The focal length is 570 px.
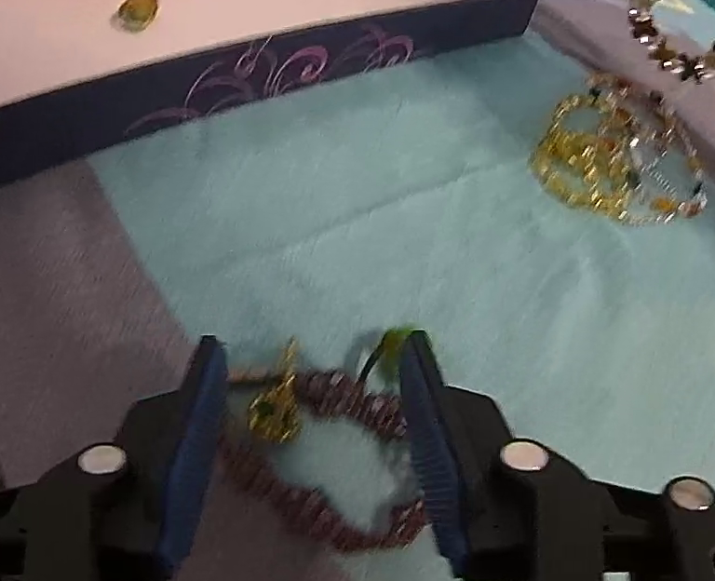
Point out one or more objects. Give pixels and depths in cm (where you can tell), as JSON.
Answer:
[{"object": "table", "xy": [492, 314], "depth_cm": 17.7}, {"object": "small pendant", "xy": [139, 11], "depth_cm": 21.6}, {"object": "purple bracelet", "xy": [316, 467]}, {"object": "tray", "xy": [232, 76], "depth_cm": 19.0}]

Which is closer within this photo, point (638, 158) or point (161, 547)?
point (161, 547)

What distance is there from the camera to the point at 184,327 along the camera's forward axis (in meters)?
0.152

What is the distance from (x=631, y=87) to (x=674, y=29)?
0.145m

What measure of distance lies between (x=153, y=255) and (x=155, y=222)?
0.013 m

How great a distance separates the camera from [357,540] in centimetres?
12.8

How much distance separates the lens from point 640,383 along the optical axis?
0.173 m

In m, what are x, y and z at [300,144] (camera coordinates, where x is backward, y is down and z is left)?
(-0.201, -0.052, 0.020)

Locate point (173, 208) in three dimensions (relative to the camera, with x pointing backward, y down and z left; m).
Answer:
(-0.173, -0.025, 0.058)

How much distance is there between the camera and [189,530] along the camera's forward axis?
0.079 m

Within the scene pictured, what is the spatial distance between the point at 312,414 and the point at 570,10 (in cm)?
31.7

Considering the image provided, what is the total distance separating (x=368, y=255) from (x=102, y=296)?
3.21 inches

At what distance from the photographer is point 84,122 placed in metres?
0.164

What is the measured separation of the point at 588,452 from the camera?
0.509ft

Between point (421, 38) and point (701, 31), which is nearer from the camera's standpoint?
point (421, 38)

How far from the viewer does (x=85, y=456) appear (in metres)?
0.076

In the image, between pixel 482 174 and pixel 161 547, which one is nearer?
pixel 161 547

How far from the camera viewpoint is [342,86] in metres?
0.226
